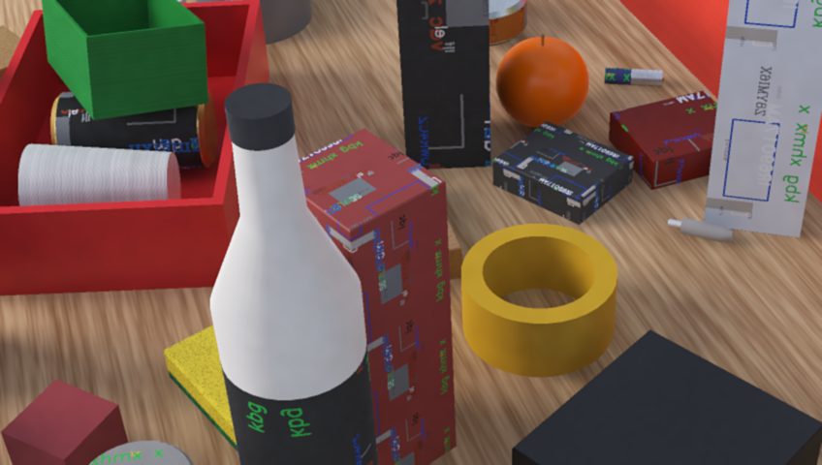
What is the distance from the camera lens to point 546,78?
1.038 m

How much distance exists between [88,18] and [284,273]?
1.840 ft

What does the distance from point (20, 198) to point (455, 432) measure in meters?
0.377

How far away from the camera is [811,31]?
853 millimetres

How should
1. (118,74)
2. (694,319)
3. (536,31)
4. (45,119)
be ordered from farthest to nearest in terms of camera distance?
(536,31) → (45,119) → (118,74) → (694,319)

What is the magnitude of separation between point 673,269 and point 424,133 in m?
0.227

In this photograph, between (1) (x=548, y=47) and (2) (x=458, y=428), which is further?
(1) (x=548, y=47)

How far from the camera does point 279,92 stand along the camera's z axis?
58.1 centimetres

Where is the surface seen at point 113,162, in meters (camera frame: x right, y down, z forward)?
(-0.220, -0.052, 0.958)

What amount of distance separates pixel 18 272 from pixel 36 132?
8.22 inches

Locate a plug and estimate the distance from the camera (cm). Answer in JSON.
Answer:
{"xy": [703, 230], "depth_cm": 95.3}

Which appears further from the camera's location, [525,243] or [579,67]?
[579,67]

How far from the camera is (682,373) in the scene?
0.796 m

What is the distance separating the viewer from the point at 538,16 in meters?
1.238

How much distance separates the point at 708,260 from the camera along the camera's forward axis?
0.941 metres

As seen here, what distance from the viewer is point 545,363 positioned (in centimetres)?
84.7

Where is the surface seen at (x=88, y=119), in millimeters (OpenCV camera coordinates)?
(-254, -89, 1018)

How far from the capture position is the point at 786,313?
89.2 cm
